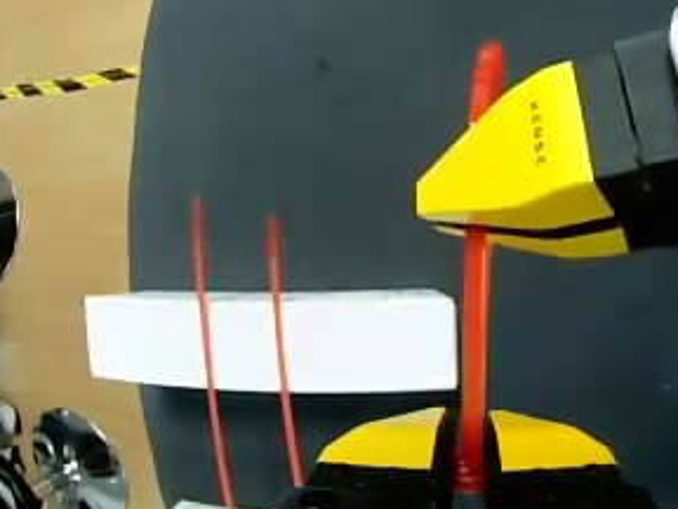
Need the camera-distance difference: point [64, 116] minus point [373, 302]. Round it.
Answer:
100 centimetres.
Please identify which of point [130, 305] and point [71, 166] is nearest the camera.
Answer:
Point [130, 305].
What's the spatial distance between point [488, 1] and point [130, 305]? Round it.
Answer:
42 centimetres.
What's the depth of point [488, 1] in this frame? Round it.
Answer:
43 centimetres.
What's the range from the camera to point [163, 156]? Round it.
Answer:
47 centimetres.
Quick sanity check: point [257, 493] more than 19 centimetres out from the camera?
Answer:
Yes.
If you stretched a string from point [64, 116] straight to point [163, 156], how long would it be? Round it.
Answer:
115 centimetres.
